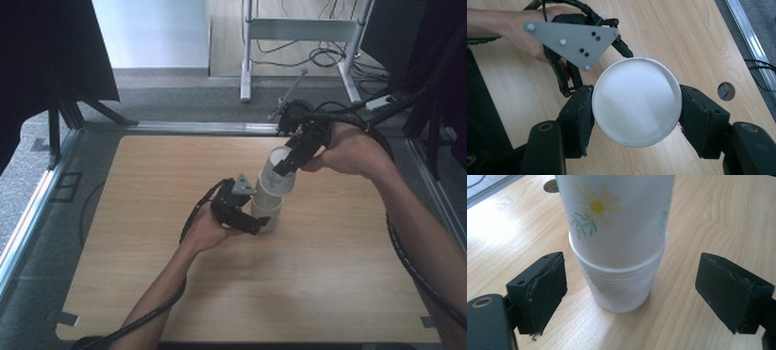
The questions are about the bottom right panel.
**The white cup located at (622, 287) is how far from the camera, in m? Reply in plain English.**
From the lens, the white cup located at (622, 287) is about 0.118 metres away.

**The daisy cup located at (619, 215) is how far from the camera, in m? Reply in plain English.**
From the lens, the daisy cup located at (619, 215) is about 0.071 metres away.

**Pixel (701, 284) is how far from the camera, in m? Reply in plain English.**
From the lens, pixel (701, 284) is about 0.095 metres away.

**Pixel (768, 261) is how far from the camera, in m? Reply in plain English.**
From the lens, pixel (768, 261) is about 0.214 metres away.

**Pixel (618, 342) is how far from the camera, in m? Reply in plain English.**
From the lens, pixel (618, 342) is about 0.164 metres away.

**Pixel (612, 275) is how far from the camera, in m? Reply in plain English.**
From the lens, pixel (612, 275) is about 0.101 metres away.

